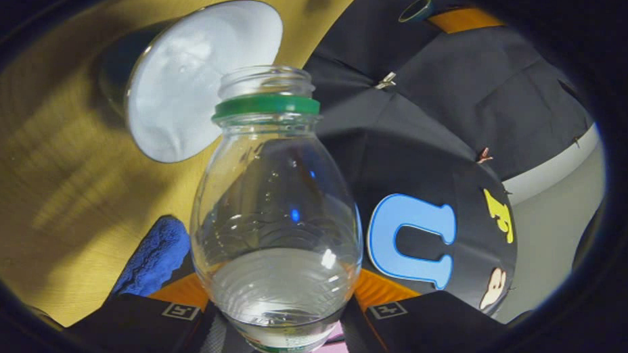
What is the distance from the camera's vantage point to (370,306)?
73mm

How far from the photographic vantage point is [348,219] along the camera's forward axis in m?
0.078

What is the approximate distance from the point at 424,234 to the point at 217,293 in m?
0.499

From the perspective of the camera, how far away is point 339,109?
1.663 feet

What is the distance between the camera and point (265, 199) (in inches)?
2.63

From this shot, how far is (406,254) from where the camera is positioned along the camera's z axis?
1.453 feet

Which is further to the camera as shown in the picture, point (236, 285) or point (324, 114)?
point (324, 114)

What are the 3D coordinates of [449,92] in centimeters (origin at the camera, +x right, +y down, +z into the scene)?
(41.4, -28.0, 50.3)

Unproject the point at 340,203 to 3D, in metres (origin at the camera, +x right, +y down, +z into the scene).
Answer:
(0.010, 0.011, 0.077)

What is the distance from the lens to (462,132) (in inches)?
19.89

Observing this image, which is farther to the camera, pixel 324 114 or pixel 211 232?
pixel 324 114

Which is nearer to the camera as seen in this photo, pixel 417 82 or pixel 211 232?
pixel 211 232

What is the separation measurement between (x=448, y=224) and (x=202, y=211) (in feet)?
1.844

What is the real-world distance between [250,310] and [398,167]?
1.578 feet

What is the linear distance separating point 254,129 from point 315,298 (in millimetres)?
73

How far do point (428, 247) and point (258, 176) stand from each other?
0.526 m

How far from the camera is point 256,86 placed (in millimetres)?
67

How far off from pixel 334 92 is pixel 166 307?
0.562 meters

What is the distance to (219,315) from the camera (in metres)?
0.067

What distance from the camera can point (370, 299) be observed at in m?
0.080

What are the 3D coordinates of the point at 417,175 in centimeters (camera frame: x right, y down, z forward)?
(25.3, -0.4, 48.1)
